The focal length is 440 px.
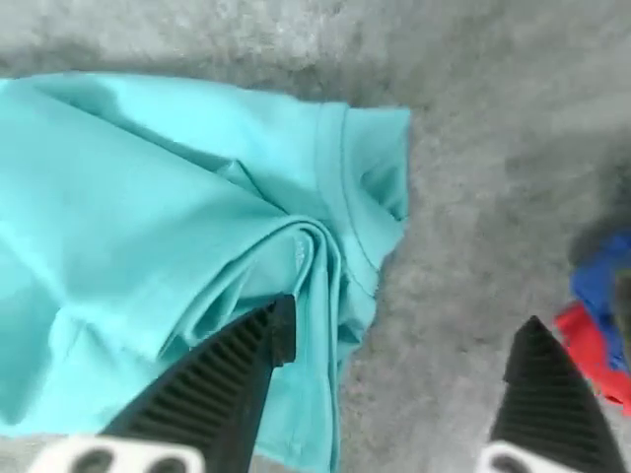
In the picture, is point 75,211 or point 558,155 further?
point 558,155

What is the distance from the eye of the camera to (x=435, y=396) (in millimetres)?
208

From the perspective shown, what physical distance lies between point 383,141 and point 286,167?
33mm

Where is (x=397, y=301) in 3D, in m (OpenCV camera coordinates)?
(0.031, 0.028, 0.191)

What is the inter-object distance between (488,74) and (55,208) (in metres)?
0.145

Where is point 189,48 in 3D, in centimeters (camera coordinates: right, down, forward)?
(-4.7, -6.5, 15.5)

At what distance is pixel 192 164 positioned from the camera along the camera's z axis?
0.139 m

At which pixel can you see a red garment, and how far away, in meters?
[589, 363], 0.180 meters

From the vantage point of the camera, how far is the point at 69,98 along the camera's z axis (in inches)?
5.46

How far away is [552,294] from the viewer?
188mm

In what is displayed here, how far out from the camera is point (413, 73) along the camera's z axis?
155mm

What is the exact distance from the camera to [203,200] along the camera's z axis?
0.137m

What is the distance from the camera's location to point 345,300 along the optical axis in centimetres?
15.6

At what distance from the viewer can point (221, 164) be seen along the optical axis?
145 mm

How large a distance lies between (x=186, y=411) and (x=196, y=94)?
0.095 m

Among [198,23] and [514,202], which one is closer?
[198,23]

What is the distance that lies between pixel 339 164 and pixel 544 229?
0.303 ft

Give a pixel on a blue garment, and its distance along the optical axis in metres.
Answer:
(603, 287), 0.157 metres
